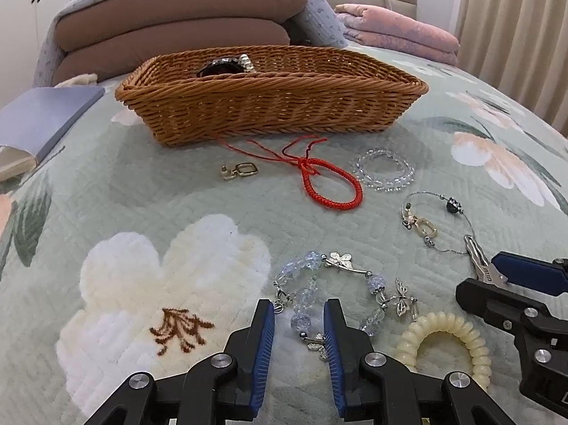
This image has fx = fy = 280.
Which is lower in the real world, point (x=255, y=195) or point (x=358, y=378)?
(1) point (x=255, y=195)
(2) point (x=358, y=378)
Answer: (1)
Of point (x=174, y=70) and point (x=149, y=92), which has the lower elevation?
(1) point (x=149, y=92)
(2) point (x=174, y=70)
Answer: (2)
